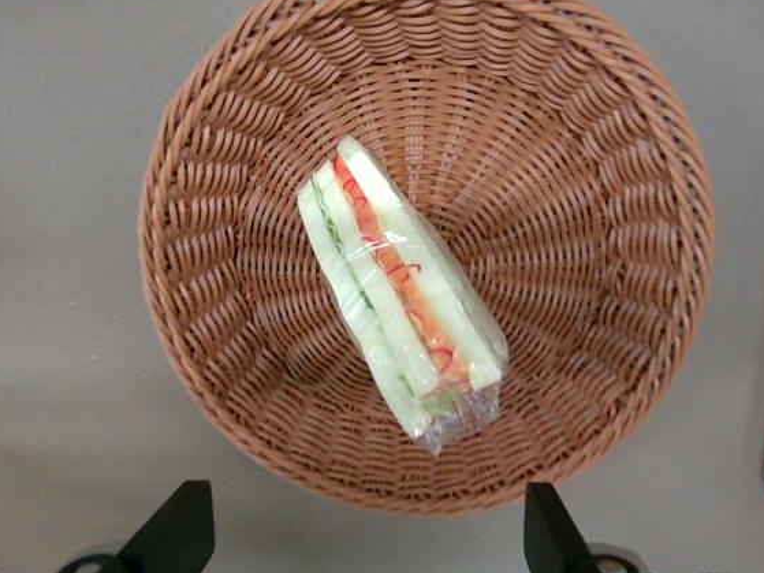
Is the reddish-brown wicker basket at (x=588, y=149) neither right of the centre nor in the exact middle of the photo?
No.
Turned upside down by a half turn, would the image show the reddish-brown wicker basket at (x=588, y=149) in its right half?
No.
